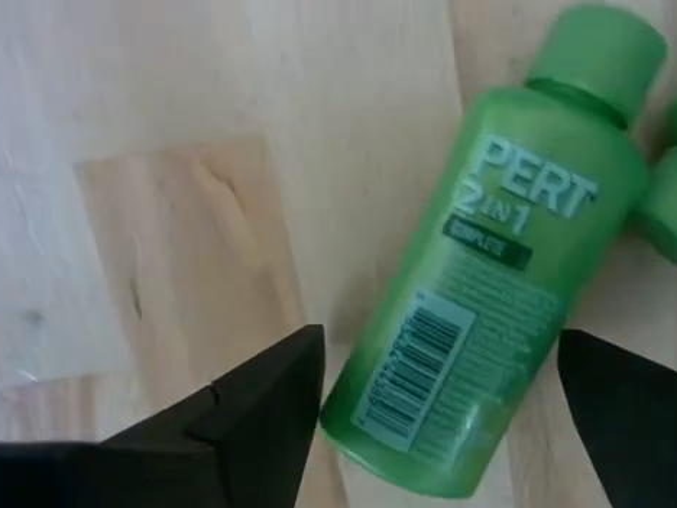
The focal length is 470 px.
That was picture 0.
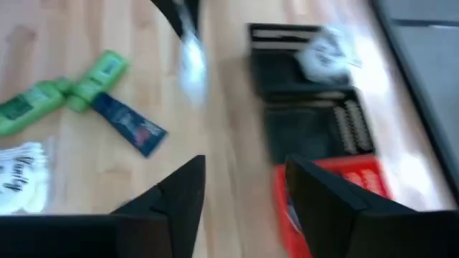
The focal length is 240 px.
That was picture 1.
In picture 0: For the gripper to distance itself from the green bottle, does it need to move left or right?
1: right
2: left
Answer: 2: left
